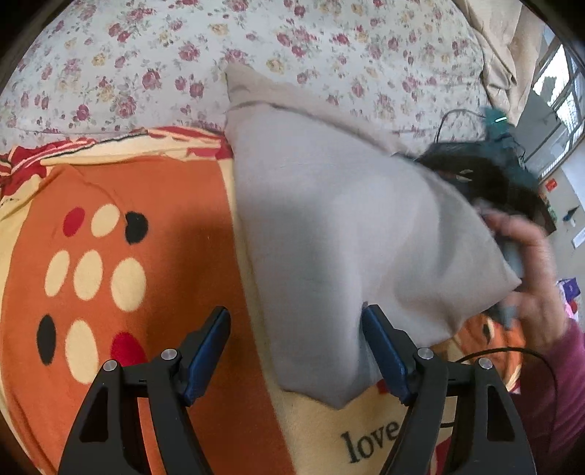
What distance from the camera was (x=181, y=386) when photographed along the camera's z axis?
2.47 inches

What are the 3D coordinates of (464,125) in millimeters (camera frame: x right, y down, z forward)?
(505, -374, 470)

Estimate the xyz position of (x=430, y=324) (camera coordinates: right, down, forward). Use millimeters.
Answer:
(99, 54, 142)

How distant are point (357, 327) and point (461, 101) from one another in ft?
2.38

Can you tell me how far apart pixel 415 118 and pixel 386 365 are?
0.55m

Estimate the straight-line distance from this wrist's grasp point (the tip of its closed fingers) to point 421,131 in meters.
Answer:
0.53

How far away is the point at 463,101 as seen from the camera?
1.407ft

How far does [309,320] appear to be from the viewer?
124 mm

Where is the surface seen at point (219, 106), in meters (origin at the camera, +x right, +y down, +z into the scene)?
(-0.119, -0.226, 0.297)

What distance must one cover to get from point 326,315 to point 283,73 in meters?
0.39

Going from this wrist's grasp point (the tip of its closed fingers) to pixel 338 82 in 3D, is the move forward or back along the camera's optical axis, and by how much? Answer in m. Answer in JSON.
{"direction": "forward", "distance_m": 0.216}

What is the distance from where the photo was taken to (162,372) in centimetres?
6.4

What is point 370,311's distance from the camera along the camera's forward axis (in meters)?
0.11

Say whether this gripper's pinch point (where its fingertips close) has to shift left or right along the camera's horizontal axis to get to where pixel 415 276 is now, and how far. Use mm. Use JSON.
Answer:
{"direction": "right", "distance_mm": 78}

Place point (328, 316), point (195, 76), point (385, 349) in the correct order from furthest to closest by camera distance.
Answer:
point (195, 76), point (328, 316), point (385, 349)

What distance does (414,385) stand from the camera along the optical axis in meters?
0.06

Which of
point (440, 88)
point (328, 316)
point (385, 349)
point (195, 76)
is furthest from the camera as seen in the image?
point (440, 88)

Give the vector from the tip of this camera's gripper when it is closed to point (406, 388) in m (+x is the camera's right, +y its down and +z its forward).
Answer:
(0.039, 0.014, -0.067)

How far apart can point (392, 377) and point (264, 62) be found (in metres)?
0.44

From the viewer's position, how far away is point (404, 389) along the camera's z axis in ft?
0.21

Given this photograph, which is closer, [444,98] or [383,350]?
[383,350]

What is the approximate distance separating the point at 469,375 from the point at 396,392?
0.03m

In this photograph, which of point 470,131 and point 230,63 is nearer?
point 230,63

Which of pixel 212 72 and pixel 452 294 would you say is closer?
pixel 452 294

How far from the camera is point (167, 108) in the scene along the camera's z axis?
0.27 m

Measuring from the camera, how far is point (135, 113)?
25.0 cm

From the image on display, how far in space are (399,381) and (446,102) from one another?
2.249 ft
